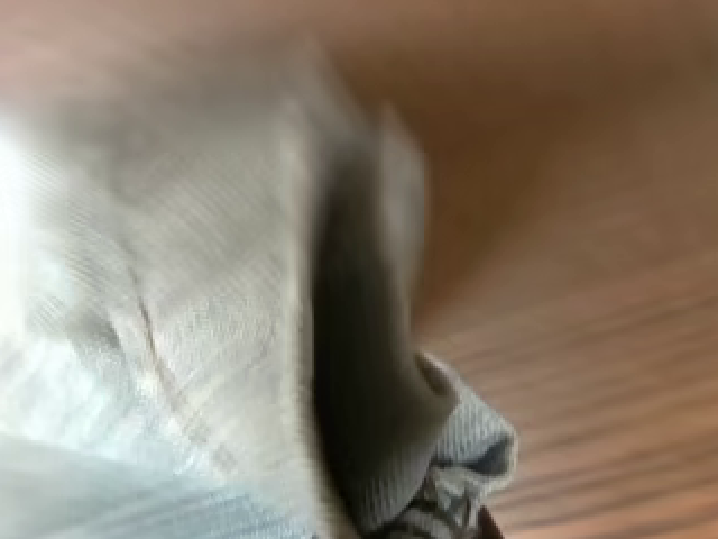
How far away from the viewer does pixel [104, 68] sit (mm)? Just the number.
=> 185
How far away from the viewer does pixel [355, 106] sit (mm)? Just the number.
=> 168
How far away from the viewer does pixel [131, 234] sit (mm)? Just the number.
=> 193
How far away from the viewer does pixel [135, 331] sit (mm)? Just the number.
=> 198
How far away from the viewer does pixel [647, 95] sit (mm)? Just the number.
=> 147
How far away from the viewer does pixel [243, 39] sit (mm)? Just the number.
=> 174
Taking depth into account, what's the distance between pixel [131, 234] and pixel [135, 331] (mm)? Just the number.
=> 26
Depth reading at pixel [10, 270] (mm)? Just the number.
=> 212
